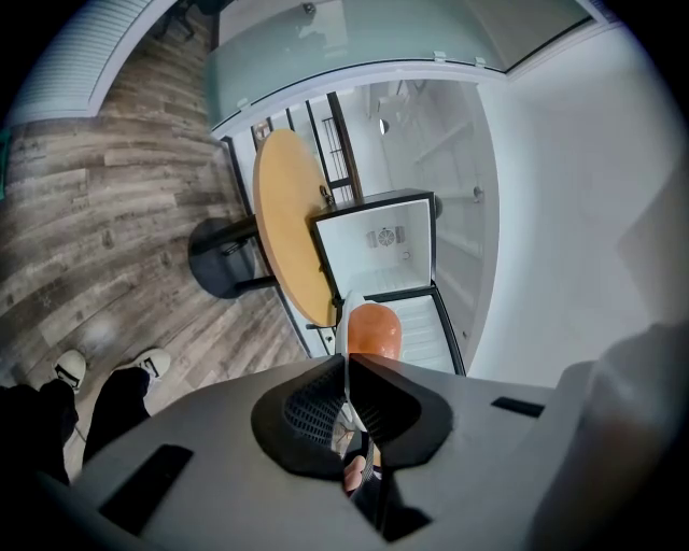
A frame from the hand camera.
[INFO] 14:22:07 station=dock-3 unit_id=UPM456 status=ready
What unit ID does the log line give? The unit ID in the log line is UPM456.
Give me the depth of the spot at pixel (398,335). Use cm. 12.8 centimeters
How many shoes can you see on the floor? There are two shoes on the floor.
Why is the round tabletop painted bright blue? It isn't blue; it's light wood-coloured.
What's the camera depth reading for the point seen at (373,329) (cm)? 12.5 centimeters
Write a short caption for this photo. A gripper holds an orange object in front of an open, white-lined box beside a round wooden table.
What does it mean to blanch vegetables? Boil briefly, then cool in ice water.
